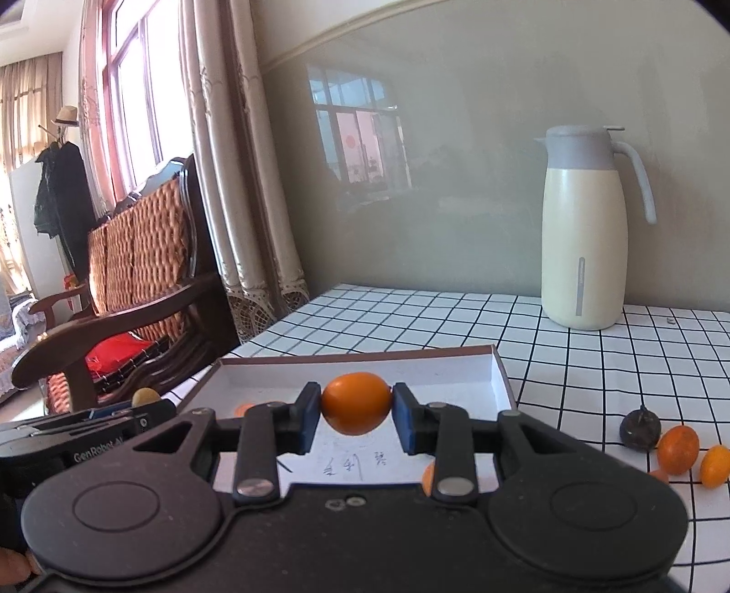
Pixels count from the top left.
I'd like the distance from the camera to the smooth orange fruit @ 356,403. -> Roughly 123 mm.
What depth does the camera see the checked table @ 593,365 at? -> Roughly 326 mm.
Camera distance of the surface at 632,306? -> Roughly 413 mm.
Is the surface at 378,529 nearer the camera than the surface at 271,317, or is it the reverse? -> The surface at 378,529.
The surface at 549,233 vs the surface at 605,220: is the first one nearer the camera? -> No.
